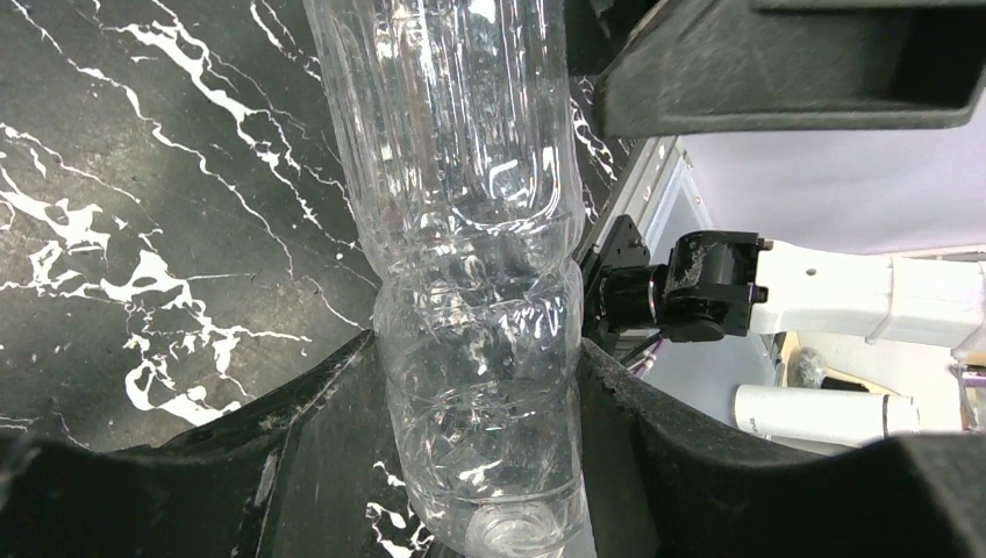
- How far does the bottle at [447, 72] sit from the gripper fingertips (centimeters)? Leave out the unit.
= 7.9
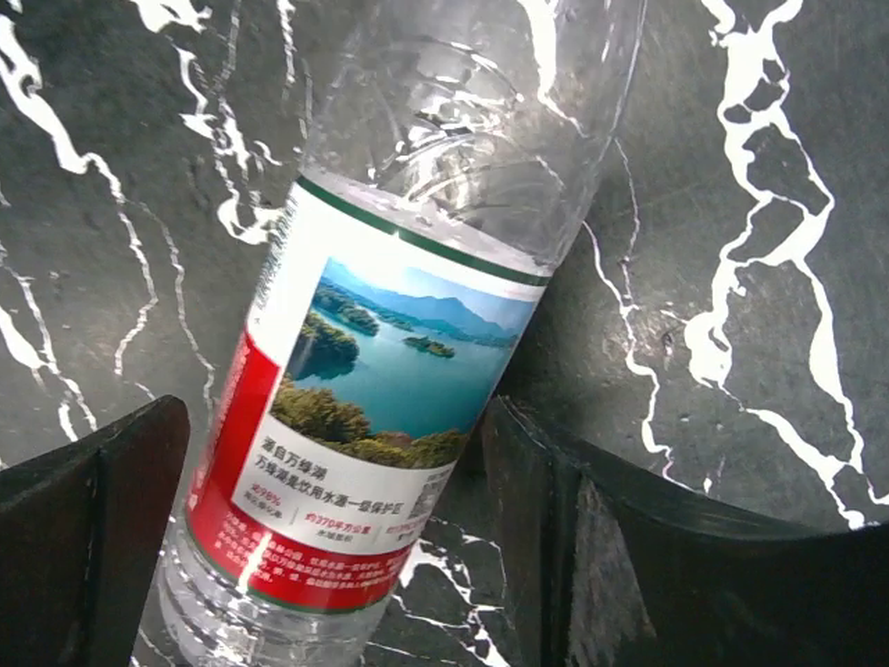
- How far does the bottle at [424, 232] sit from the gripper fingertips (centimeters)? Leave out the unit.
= 5.5
